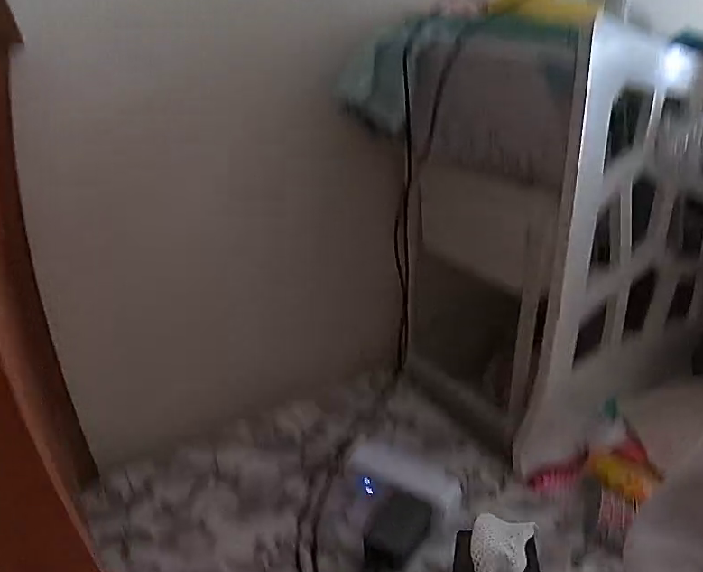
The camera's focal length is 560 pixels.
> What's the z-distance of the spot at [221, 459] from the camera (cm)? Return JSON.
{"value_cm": 60.1}
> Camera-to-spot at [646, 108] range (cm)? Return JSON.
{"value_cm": 49.2}
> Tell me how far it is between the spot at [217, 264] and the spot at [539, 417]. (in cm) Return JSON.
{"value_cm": 38.5}
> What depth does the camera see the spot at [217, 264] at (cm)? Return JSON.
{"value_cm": 61.3}
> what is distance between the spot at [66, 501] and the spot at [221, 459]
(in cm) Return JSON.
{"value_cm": 41.0}
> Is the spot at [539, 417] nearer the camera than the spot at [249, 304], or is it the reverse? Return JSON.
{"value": "spot at [539, 417]"}
